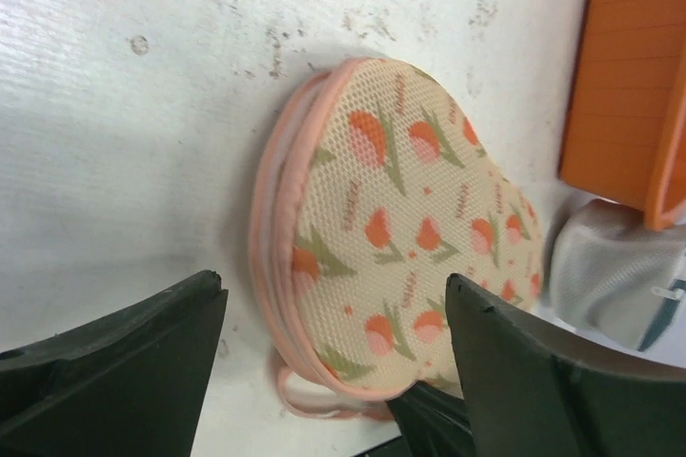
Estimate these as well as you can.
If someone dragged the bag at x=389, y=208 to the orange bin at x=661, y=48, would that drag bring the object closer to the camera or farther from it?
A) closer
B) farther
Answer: B
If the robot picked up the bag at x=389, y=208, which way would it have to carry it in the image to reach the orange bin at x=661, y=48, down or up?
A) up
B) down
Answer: A
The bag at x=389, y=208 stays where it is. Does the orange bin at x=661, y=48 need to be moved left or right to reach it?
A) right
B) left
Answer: B
